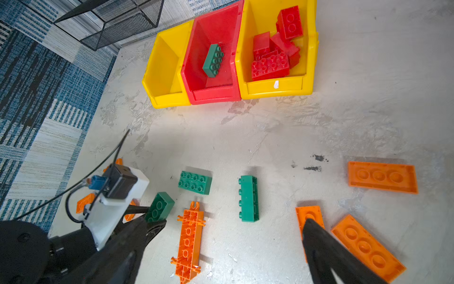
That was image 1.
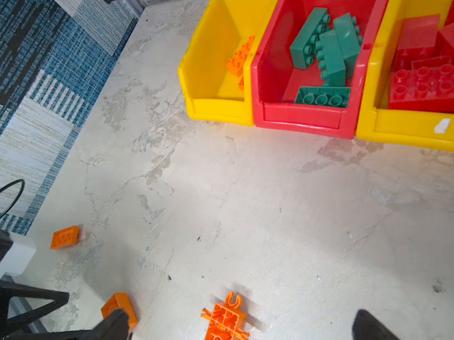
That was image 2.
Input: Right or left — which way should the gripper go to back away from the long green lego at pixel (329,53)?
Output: Left
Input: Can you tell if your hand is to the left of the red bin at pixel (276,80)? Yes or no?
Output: Yes
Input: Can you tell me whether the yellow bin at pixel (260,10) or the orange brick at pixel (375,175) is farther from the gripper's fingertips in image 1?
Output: The yellow bin
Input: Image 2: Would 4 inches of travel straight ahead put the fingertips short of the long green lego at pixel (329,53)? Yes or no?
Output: Yes
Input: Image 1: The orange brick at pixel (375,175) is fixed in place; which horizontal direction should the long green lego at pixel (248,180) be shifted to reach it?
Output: Right
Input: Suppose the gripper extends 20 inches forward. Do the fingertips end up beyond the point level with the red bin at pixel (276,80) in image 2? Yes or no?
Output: Yes
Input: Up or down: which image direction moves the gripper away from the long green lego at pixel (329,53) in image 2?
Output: Down
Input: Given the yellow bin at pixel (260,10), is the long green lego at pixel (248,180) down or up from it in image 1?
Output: Down
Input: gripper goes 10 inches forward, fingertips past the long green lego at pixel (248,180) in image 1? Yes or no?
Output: Yes
